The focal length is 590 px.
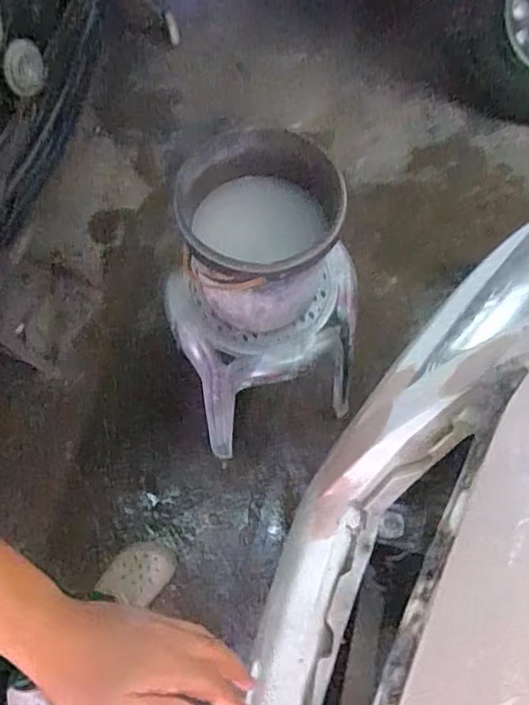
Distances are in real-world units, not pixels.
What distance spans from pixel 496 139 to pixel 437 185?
22.7 centimetres

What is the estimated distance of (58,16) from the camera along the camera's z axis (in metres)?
1.347

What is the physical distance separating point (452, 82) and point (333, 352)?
112.0cm

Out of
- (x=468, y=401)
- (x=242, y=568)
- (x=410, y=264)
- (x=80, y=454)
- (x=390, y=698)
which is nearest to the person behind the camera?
(x=390, y=698)

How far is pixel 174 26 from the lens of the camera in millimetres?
1959

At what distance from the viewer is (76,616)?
15.76 inches

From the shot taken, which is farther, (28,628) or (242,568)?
(242,568)

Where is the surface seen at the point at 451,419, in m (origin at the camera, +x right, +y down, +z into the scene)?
(0.176, 0.064, 0.560)

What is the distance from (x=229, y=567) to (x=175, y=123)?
131.5 cm

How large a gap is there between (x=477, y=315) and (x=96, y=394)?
1043 millimetres

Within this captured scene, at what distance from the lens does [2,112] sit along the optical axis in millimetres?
1139

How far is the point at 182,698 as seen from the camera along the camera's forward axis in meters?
0.393

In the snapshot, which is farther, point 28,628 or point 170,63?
point 170,63

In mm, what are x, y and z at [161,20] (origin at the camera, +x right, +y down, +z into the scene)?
(-314, -1002, 1846)

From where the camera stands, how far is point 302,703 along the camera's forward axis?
57.8cm

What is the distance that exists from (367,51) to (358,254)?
600 millimetres

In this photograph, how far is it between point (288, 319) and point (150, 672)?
69.4 cm

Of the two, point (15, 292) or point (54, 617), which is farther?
point (15, 292)

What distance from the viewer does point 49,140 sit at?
4.409ft

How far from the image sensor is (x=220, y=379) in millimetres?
1044

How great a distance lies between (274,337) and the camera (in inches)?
39.09

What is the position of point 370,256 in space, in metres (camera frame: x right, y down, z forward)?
(0.291, -0.264, 1.669)

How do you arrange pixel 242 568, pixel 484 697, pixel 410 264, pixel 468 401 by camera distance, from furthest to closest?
1. pixel 410 264
2. pixel 242 568
3. pixel 468 401
4. pixel 484 697
